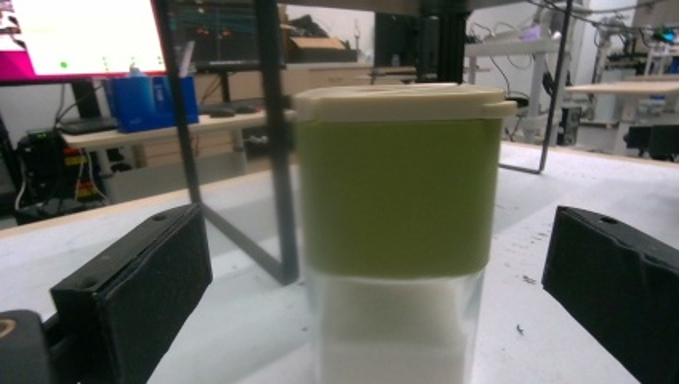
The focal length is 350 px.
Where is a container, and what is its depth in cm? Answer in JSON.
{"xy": [399, 141], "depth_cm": 8.9}
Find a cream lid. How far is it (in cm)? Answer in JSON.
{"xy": [437, 101], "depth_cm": 8.5}
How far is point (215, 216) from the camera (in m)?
0.341
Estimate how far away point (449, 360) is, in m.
0.118
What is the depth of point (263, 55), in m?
0.179
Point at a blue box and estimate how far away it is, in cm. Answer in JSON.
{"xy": [138, 95], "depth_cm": 107.3}
